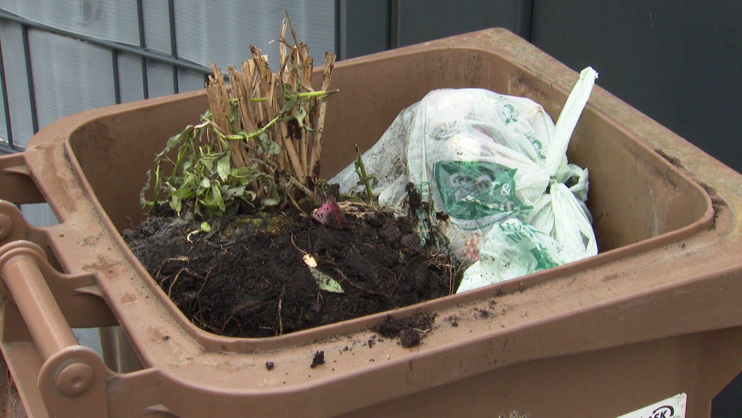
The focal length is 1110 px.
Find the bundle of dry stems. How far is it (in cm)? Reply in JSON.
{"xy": [274, 112], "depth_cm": 99.5}
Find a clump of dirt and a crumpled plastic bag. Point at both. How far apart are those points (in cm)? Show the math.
Clump of dirt: at (280, 274), depth ≈ 90.5 cm
Crumpled plastic bag: at (487, 174), depth ≈ 103.6 cm
Gap across the image ≈ 20.3 cm
Depth gap = 103.6 − 90.5 = 13.1 cm
Total distance = √(gap across the image² + depth gap²) = √(20.3² + 13.1²) = 24.2 cm
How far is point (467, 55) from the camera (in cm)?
121.4
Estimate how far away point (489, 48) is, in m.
1.21
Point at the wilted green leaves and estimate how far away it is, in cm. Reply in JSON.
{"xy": [206, 176], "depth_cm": 99.8}
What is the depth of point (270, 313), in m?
0.88
